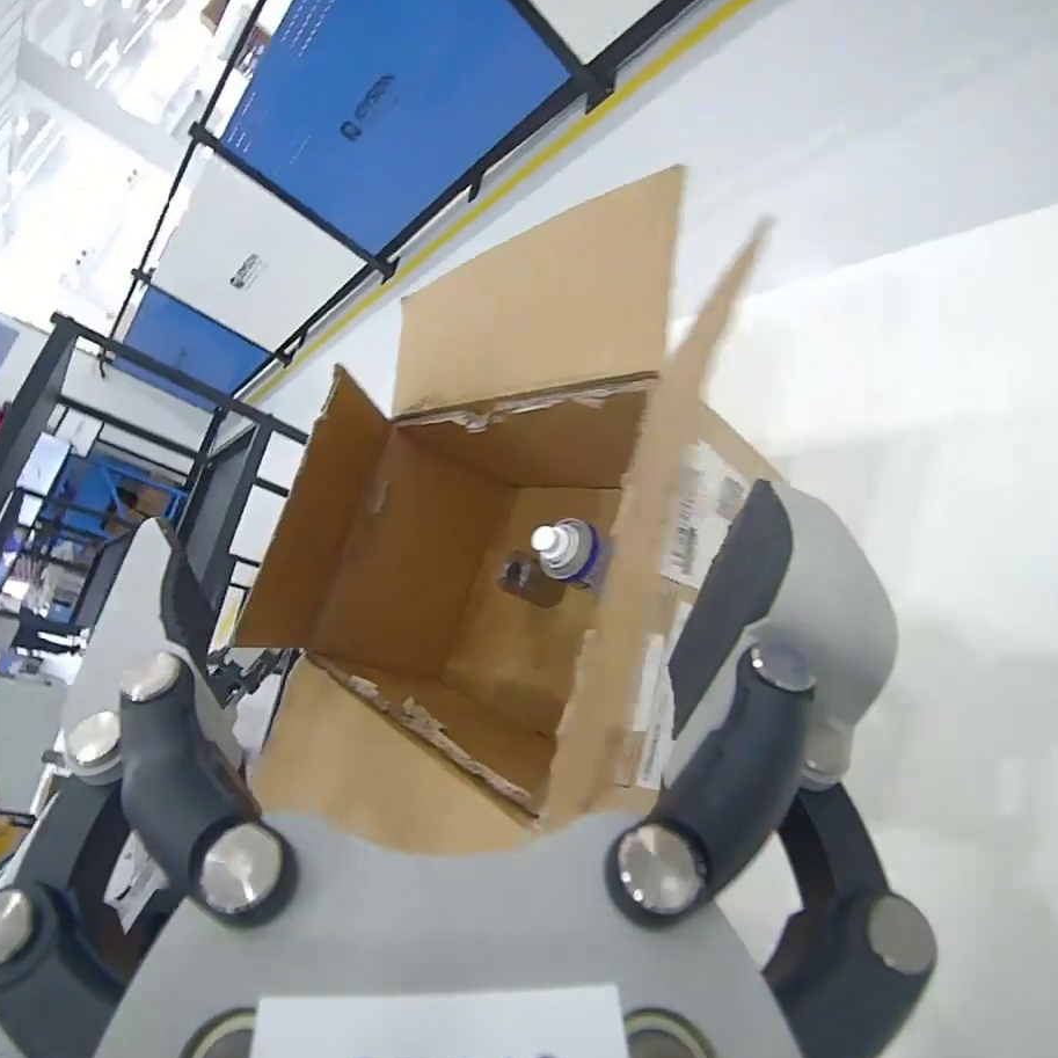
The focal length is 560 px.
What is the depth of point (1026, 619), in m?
0.26
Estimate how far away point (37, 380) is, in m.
0.80
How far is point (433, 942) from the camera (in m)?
0.06
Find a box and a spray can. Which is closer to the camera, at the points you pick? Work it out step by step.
Box: pixel (542, 396), depth ≈ 38.2 cm
Spray can: pixel (568, 549), depth ≈ 43.1 cm
Depths: 38.2 < 43.1
Closer to the camera: box
